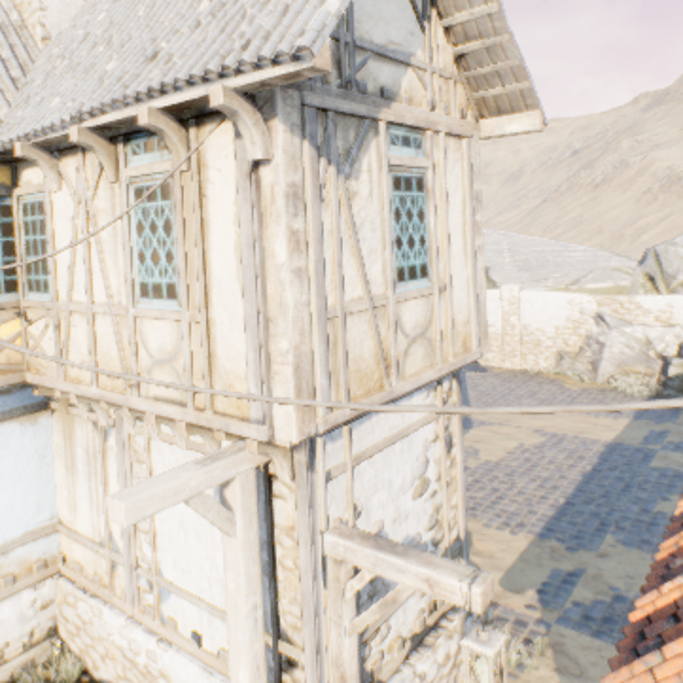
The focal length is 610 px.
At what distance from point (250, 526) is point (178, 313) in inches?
84.3

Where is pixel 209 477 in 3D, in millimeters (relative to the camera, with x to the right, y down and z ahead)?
(-1189, 1164, 5546)

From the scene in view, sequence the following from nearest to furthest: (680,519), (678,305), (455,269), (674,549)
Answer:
1. (674,549)
2. (680,519)
3. (455,269)
4. (678,305)

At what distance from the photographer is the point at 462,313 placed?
307 inches

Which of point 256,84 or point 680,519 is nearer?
point 256,84

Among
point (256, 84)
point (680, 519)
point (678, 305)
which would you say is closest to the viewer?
point (256, 84)

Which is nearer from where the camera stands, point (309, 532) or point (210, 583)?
point (309, 532)

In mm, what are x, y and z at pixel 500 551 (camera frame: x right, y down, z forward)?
(2733, 3554, 11533)

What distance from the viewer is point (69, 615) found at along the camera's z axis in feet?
29.1

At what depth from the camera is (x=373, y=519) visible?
676 centimetres

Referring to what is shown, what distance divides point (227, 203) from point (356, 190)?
1.31 metres

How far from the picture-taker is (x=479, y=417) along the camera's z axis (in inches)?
741

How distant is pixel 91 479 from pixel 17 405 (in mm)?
1480

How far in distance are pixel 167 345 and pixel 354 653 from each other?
3.36 meters

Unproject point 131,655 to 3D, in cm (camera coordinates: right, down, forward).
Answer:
(-262, 378, 799)

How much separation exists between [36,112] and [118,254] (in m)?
2.11

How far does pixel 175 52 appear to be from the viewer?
17.1 ft

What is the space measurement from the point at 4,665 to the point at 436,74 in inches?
373

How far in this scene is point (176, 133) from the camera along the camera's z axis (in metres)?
5.19

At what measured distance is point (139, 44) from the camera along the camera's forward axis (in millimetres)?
6098

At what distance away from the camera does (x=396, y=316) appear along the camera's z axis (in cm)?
650

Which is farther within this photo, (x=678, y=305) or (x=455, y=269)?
(x=678, y=305)

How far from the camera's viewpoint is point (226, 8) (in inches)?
205
